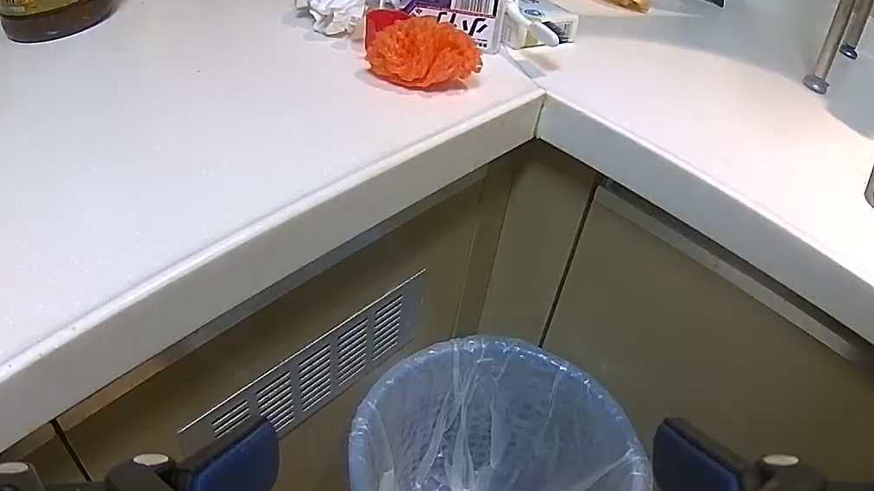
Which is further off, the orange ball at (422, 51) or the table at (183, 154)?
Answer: Looks like the orange ball.
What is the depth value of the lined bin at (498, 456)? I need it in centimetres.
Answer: 64.8 cm.
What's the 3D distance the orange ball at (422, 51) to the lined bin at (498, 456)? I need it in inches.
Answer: About 16.6 in, straight-line.
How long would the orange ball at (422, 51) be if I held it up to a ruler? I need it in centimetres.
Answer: around 7.4 cm
